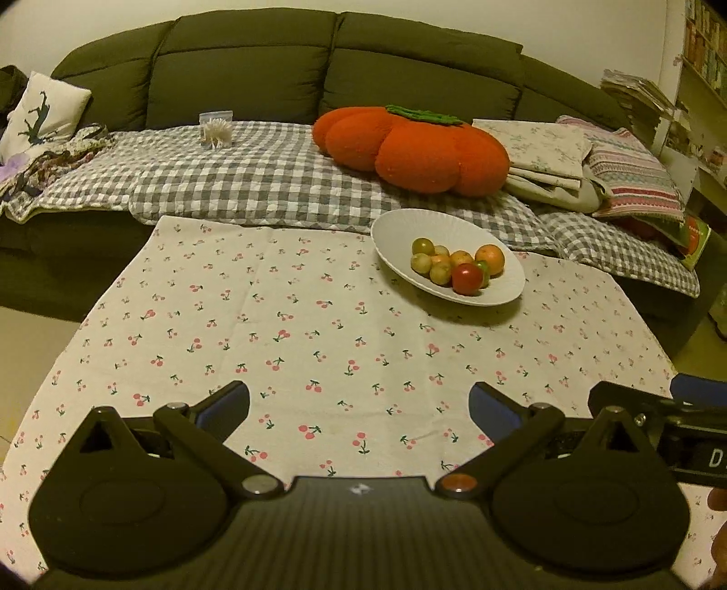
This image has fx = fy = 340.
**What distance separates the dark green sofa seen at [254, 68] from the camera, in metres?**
0.759 metres.

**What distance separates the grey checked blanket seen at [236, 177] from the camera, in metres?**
0.466 metres.

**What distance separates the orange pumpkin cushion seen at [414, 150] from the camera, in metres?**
0.446 metres.

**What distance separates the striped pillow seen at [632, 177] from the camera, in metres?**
0.564 metres.

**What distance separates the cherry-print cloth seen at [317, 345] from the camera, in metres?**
0.319 metres.

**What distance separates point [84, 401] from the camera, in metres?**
0.218 metres.

